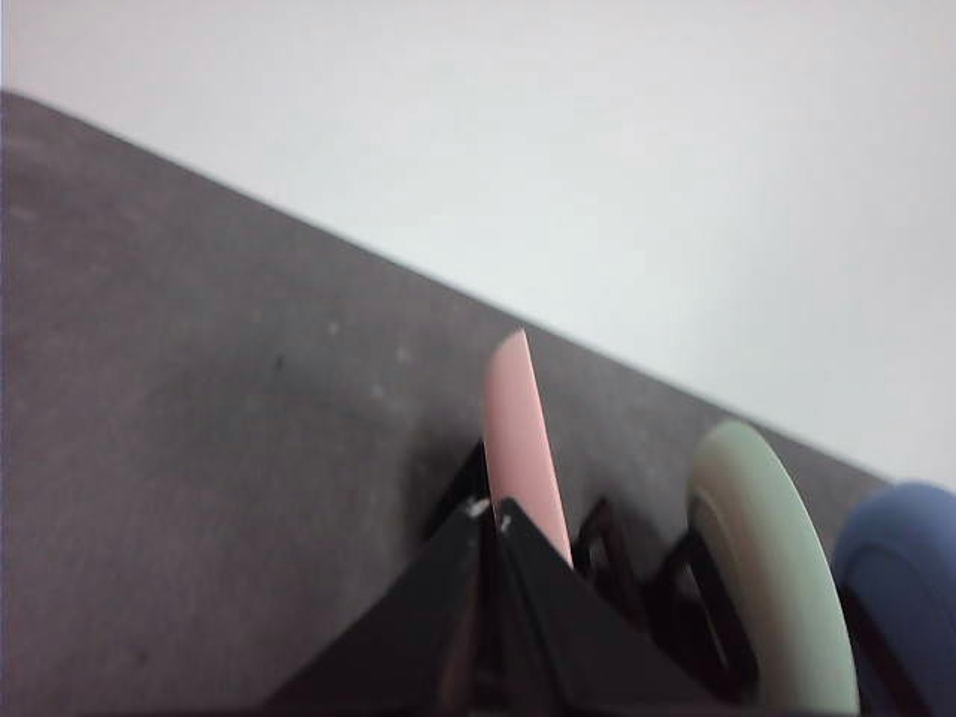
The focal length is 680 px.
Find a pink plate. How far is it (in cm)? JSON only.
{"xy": [523, 450], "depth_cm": 27.7}
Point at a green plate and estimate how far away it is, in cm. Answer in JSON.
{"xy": [770, 568], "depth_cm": 32.0}
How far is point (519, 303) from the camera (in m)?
0.770
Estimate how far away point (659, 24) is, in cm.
62.5
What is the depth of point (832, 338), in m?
0.810
